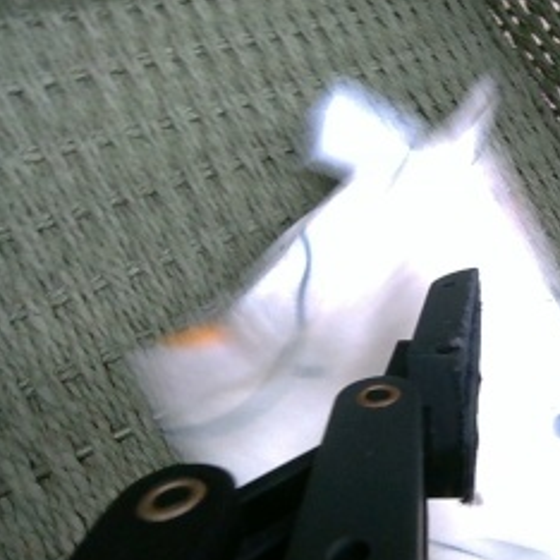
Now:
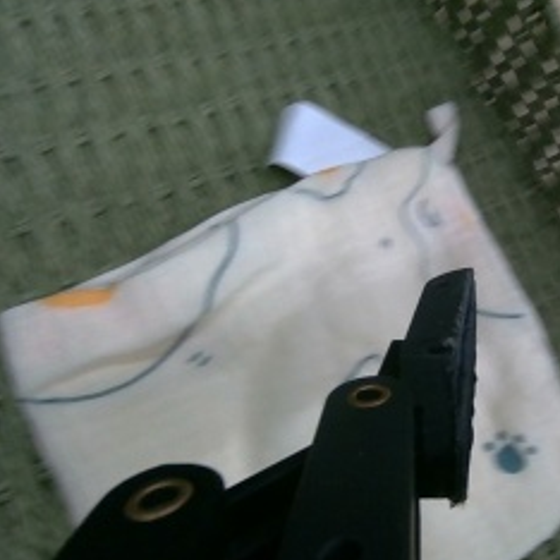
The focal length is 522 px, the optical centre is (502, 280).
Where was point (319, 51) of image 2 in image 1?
[404, 78]
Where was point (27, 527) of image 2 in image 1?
hidden
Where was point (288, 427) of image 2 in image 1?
hidden
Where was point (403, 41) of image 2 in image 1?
[476, 64]
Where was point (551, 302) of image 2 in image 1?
out of view
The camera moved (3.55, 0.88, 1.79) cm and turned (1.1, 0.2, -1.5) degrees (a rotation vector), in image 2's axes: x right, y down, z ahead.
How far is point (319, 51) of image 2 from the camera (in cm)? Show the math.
Same point in image 1: (404, 78)
Lens distortion: small
Corrected for the turn = (404, 78) rotated by (-1.1, -0.2, 1.5) degrees = (408, 87)
Parallax in x = 408 - 319 = 89 px
Pixels from centre = 408 - 502 = -94 px
Depth = (focal length * move right - pixels from centre * move ahead) / parallax = (522 * 3.55 - (-94) * 1.79) / 89 = (1853.1 - (-168.26)) / 89 = 2021.36 / 89 = 22.7 cm
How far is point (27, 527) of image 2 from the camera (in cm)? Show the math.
Same point in image 1: hidden, so can't triangulate
Estimated depth ≈ 14.2 cm
